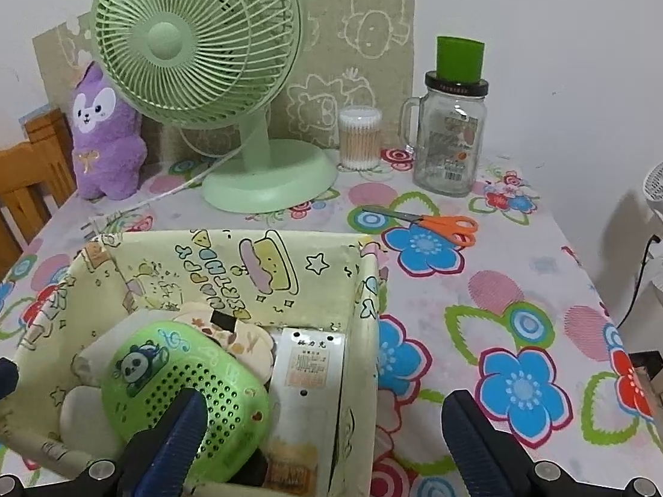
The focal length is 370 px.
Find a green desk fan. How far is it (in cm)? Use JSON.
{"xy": [197, 14], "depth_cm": 21.7}
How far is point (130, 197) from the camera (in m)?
0.468
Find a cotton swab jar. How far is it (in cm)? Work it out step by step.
Location: (361, 139)
Edge pixels: (339, 137), (382, 137)
Apparent span = 382 - 339 = 43 px
Physical span ≈ 5.4 cm
Depth = focal length × physical span / apparent span = 370 × 5.4 / 43 = 46.5 cm
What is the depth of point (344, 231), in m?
0.374
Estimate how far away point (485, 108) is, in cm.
34.3
